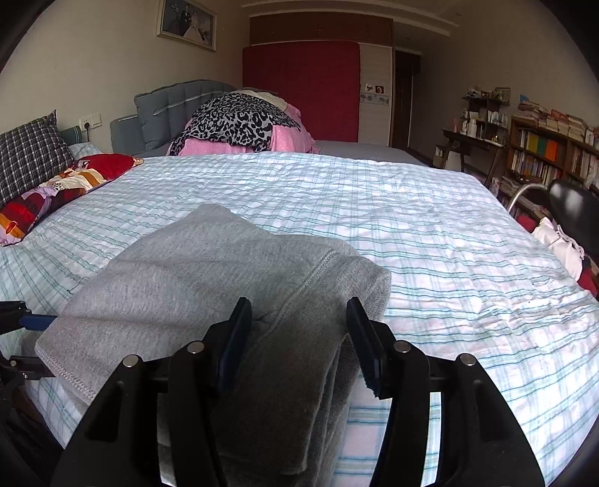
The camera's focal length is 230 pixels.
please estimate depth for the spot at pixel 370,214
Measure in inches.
approximately 15.2 inches
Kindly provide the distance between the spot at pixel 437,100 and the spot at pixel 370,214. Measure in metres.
approximately 4.415 metres
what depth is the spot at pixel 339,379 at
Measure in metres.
approximately 0.101 metres
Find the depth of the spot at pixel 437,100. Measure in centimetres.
approximately 299.9 centimetres
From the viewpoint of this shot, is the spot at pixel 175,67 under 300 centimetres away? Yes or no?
yes
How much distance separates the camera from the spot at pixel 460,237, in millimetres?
approximately 309 millimetres
